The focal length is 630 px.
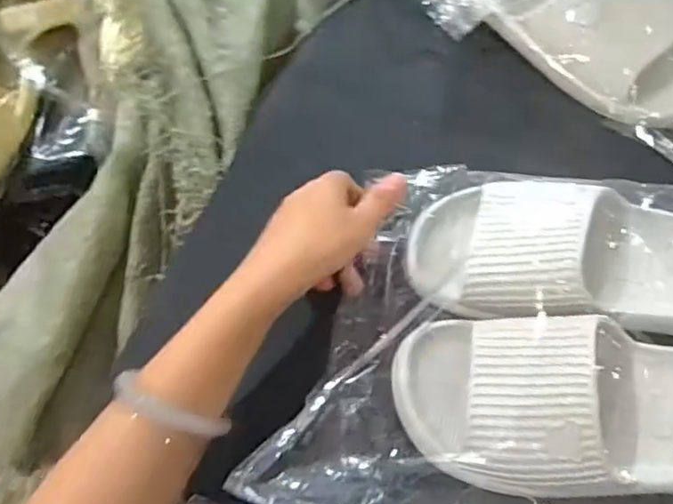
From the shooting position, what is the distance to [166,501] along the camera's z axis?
1.198 feet

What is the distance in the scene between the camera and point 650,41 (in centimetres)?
45.7

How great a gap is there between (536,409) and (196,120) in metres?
0.386

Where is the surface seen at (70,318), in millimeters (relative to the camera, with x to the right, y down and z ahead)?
(-205, 54, 547)

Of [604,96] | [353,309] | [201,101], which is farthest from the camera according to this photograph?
[201,101]

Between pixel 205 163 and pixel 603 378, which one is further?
pixel 205 163

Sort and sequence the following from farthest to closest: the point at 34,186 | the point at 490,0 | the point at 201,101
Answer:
the point at 34,186 > the point at 201,101 > the point at 490,0

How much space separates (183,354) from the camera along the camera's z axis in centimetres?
36.7

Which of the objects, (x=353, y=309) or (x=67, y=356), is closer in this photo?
(x=353, y=309)

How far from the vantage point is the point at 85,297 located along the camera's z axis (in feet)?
1.812

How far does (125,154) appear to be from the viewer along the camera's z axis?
0.564m

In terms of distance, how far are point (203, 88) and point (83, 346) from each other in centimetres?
24.0

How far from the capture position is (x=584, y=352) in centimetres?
33.9

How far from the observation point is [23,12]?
0.686 metres

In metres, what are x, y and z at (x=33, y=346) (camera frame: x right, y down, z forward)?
(-0.232, 0.075, 0.546)

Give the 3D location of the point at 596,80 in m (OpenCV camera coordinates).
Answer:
(0.207, -0.136, 0.478)

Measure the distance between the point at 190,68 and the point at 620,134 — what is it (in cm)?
37.2

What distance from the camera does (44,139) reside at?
2.485 feet

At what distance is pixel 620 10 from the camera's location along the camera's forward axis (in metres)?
0.461

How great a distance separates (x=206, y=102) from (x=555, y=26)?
0.997ft

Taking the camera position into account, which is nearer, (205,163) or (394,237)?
(394,237)

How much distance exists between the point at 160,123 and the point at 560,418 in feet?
1.344

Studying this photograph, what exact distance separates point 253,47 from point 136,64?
10.7 cm
